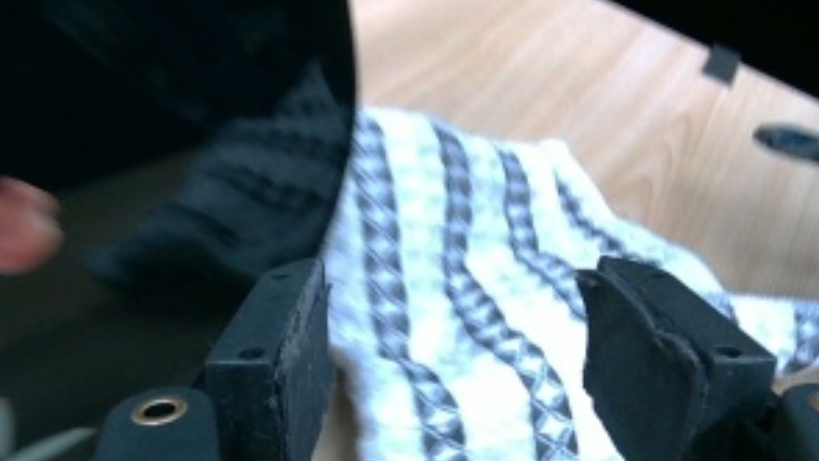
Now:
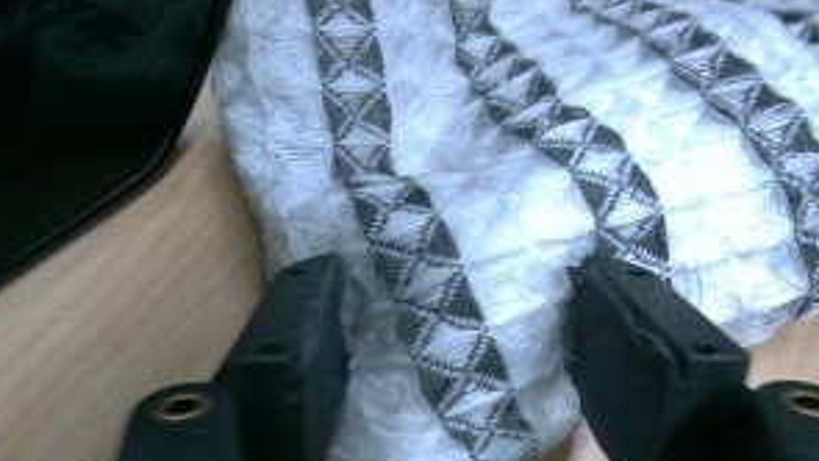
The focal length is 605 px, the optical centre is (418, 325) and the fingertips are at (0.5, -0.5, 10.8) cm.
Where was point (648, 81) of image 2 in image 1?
[558, 314]
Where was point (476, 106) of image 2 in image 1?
[457, 323]
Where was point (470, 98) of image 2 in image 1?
[454, 316]
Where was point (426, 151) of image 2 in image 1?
[430, 350]
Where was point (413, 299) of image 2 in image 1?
[433, 426]
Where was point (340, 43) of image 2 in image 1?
[382, 285]
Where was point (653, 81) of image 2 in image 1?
[561, 314]
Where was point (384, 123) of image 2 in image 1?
[406, 331]
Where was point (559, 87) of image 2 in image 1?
[506, 316]
